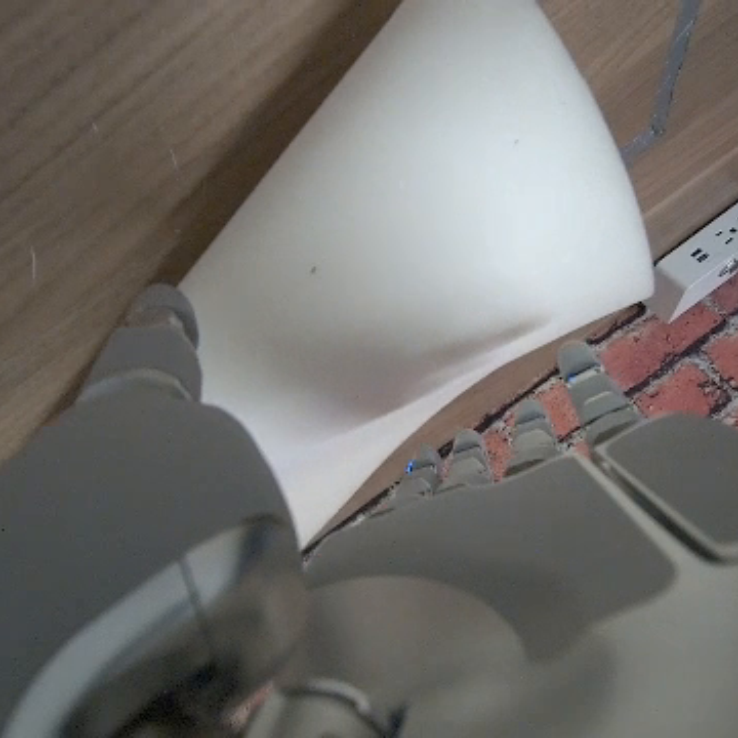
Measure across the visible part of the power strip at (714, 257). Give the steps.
True size ~ 5.8 cm
Opposite edges: (697, 234), (729, 277)
Size in the image = sqrt((729 - 697)**2 + (277 - 234)**2) = 54 px
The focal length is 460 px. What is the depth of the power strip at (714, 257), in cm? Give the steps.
Depth = focal length * true size / size in the image = 460 * 5.8 / 54 = 49.4 cm
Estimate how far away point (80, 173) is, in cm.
16.9
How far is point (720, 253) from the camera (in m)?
0.497
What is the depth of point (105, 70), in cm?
15.3
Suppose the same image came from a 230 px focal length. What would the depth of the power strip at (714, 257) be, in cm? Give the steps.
Depth = focal length * true size / size in the image = 230 * 5.8 / 54 = 24.7 cm
